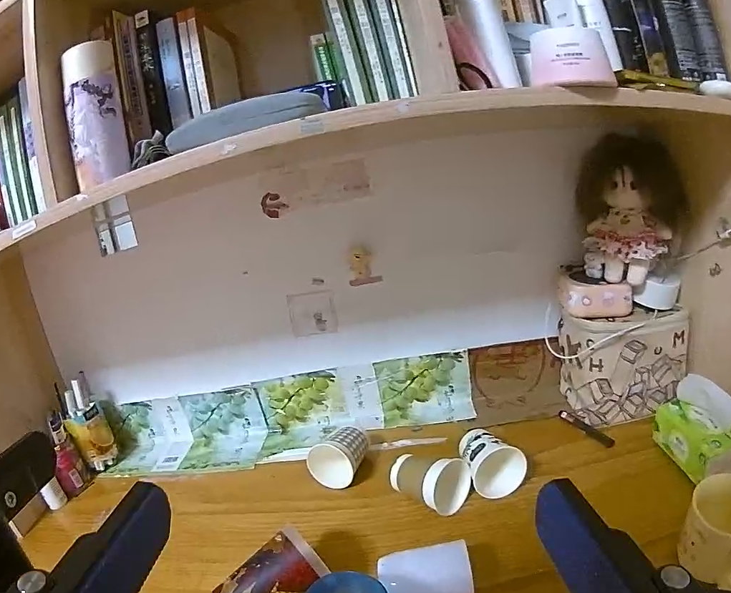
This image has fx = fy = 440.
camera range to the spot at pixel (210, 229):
0.662 metres.
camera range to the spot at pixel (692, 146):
0.471 metres.
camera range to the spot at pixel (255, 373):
0.722 metres.
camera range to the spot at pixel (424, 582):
0.342 metres.
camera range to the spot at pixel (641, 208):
0.527 metres.
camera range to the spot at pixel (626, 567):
0.066 metres.
